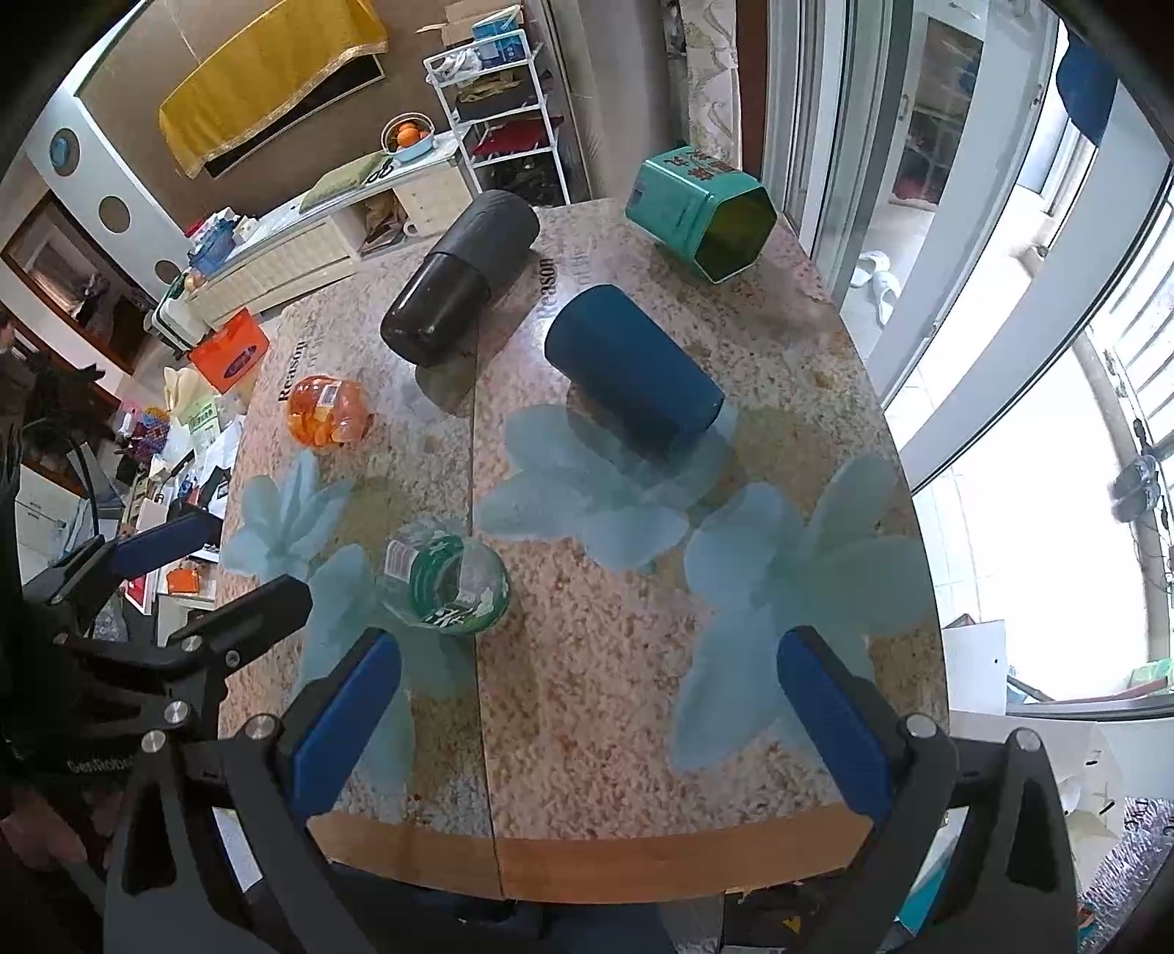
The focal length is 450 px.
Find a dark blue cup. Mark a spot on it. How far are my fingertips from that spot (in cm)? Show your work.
Where the fingertips would meet: pixel (595, 624), depth ~ 12.9 cm
Dark blue cup: pixel (601, 339), depth ~ 27.6 cm
Forward = object depth - fingertip depth = 27.6 - 12.9 = 14.7 cm
Right of the fingertips ~ 0.5 cm
Down from the fingertips ~ -13.9 cm
Distance = sqrt(forward**2 + right**2 + down**2) = sqrt(14.7**2 + 0.5**2 + (-13.9)**2) = 20.2 cm
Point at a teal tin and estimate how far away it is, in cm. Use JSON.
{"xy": [703, 207], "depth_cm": 28.2}
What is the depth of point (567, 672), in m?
0.276
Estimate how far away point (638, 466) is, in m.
0.315
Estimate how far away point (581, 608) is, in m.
0.288
